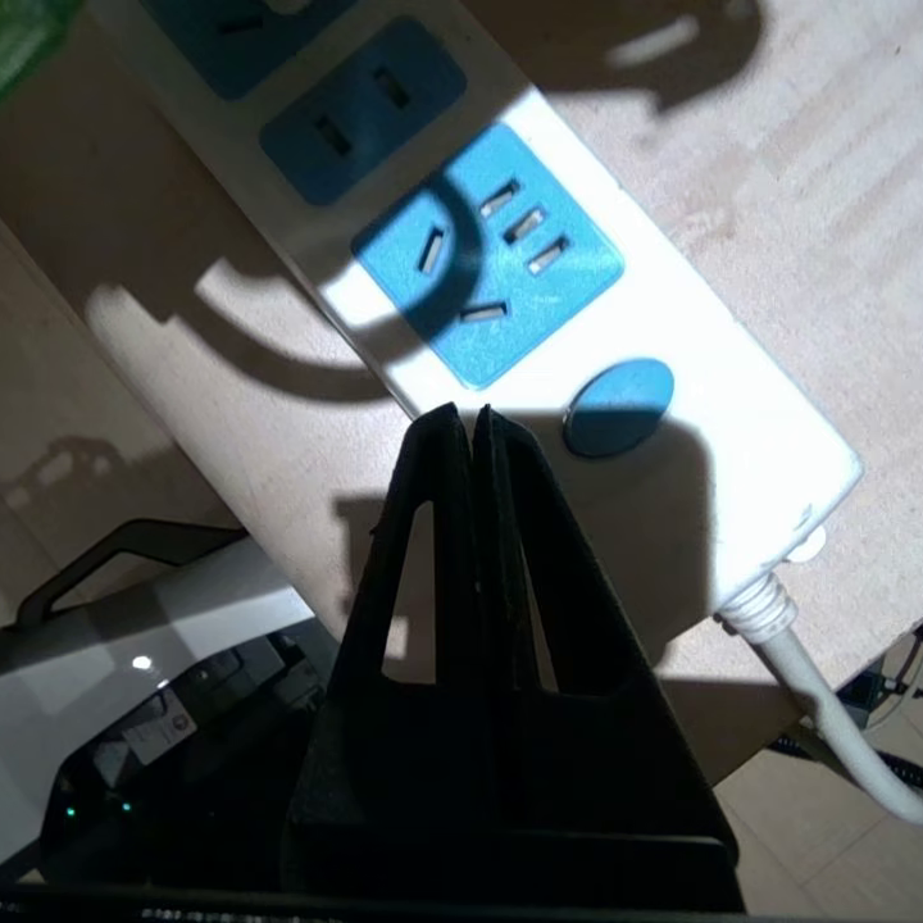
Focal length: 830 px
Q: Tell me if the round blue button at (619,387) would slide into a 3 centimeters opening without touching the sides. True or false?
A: True
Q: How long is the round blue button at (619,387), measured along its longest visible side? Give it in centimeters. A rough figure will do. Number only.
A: 2
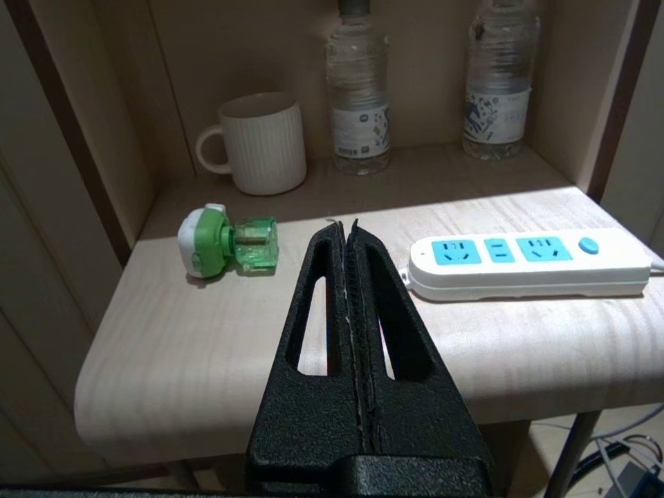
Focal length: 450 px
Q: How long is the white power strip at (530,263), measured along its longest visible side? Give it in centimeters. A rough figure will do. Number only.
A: 18
